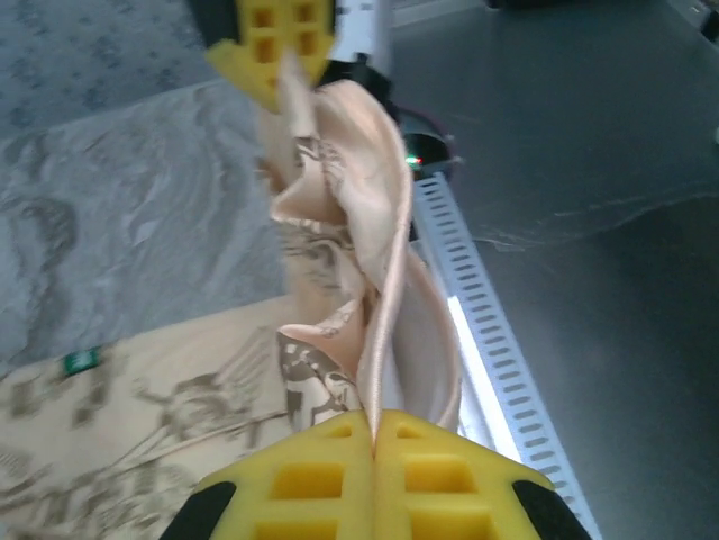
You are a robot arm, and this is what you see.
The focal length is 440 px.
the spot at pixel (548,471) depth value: 0.334 metres
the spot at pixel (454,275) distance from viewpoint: 0.422 metres
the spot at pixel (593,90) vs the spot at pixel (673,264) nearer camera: The spot at pixel (673,264)
